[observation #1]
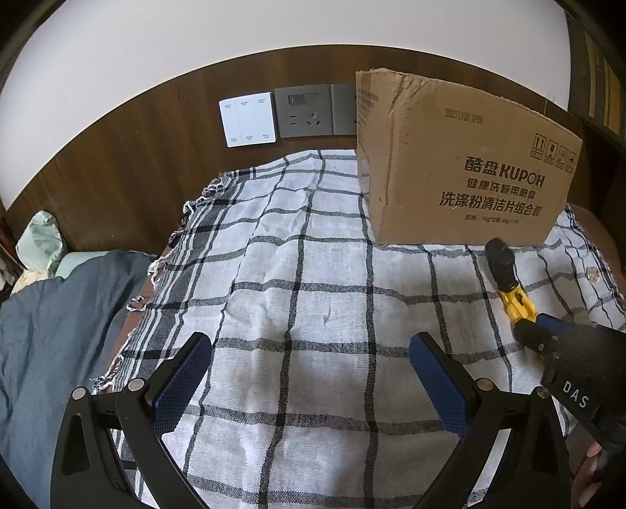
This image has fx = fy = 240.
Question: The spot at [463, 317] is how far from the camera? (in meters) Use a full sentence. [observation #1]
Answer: Judging by eye, the spot at [463, 317] is 0.157m from the camera.

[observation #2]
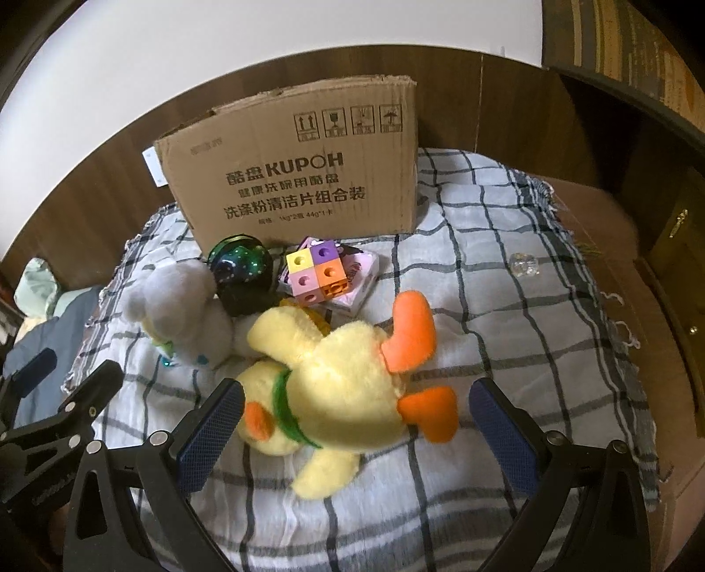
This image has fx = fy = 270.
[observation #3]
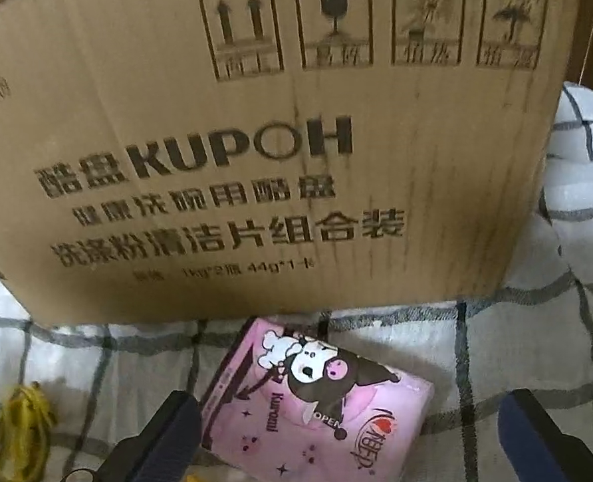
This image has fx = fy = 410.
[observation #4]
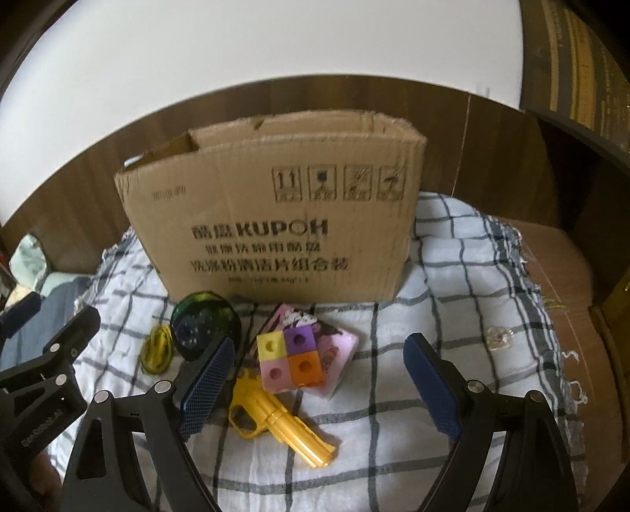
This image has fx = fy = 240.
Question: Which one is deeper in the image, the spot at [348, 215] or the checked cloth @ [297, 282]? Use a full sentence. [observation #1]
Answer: Looking at the checked cloth @ [297, 282] and the spot at [348, 215], the one further back is the spot at [348, 215].

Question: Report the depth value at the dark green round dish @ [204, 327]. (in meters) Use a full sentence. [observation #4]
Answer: Measured from the camera, the dark green round dish @ [204, 327] is 0.160m away.

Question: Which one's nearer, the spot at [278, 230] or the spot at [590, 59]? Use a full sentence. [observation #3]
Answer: Looking at the spot at [278, 230] and the spot at [590, 59], the camera sits closer to the spot at [278, 230].

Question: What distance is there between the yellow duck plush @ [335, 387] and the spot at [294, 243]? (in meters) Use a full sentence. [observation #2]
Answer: distance from the yellow duck plush @ [335, 387] to the spot at [294, 243] is roughly 0.183m

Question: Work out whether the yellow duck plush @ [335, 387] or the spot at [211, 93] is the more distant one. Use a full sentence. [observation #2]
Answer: Between the spot at [211, 93] and the yellow duck plush @ [335, 387], the one that lies farther from the camera is the spot at [211, 93].

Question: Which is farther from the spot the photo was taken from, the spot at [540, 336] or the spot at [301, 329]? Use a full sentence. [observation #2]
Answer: Measured from the camera, the farther of the spot at [540, 336] and the spot at [301, 329] is the spot at [540, 336].

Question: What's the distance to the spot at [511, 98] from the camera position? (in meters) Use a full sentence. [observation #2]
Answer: The spot at [511, 98] is at a depth of 0.281m.

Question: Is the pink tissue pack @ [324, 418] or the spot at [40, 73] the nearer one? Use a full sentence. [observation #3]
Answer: Between the pink tissue pack @ [324, 418] and the spot at [40, 73], the lens is nearest to the spot at [40, 73].

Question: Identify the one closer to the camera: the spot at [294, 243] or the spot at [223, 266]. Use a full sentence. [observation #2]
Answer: Looking at the spot at [294, 243] and the spot at [223, 266], the camera sits closer to the spot at [223, 266].

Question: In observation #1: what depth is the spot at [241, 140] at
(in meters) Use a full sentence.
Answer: The z-distance from the camera to the spot at [241, 140] is 0.348m.

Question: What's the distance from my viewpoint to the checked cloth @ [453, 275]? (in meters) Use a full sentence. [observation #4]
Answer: In camera coordinates, the checked cloth @ [453, 275] has a depth of 0.236m.

